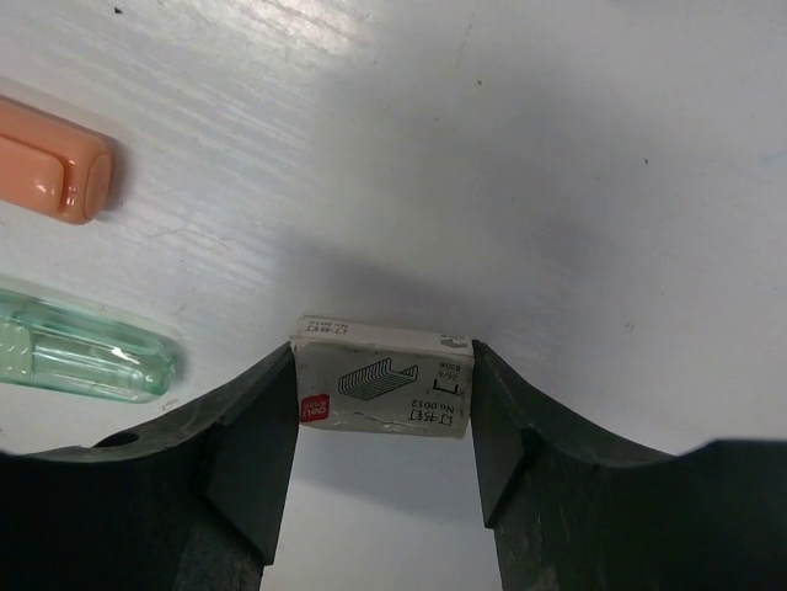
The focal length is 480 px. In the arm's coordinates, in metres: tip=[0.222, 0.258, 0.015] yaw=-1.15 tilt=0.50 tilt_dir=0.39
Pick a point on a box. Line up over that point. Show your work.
Box: pixel (367, 378)
Where the gripper would land: (385, 353)
Offset right in the image: about -0.005 m
Offset up in the image: about -0.001 m
Image right, in the arm's axes = (cos(yaw), sin(yaw)) = (cos(-1.15), sin(-1.15)) = (0.408, -0.913)
Image up, in the arm's axes = (-sin(yaw), cos(yaw)) = (0.913, 0.408)
Move = offset right * image right + offset up * image up = -0.005 * (0.408, -0.913) + (-0.001) * (0.913, 0.408) = (-0.003, 0.004) m
Target = tip + move = (0.222, 0.258) + (-0.003, 0.004) = (0.219, 0.262) m
Distance to move = sqrt((-0.003)^2 + 0.004^2) = 0.005 m
Already lined up (within 0.02 m)? 0.005 < 0.02, so yes
